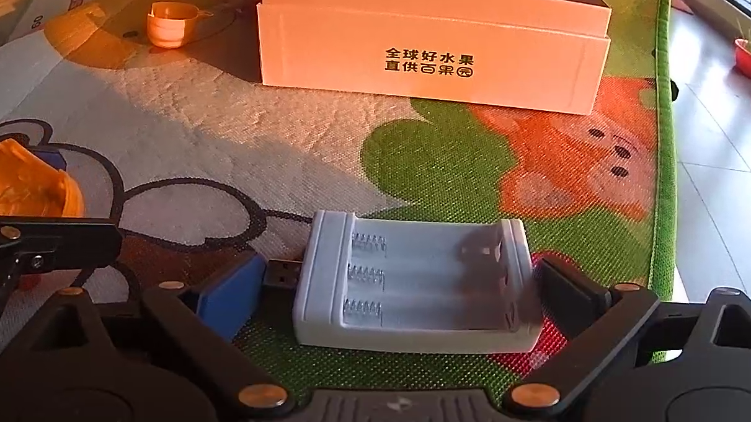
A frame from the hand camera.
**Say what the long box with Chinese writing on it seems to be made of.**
Cardboard

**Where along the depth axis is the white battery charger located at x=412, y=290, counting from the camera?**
about 12.7 centimetres

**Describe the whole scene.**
A white battery charger with empty slots sits between the jaws of a gripper, on a colorful mat printed with cartoon pictures. A long box with Chinese writing lies behind it, and a small orange cup is near the top left. A tiled floor is visible on the right.

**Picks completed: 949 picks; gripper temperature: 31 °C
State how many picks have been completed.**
949 picks

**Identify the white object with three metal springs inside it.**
It is a battery charger with empty slots.

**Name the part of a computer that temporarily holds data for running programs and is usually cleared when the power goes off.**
RAM

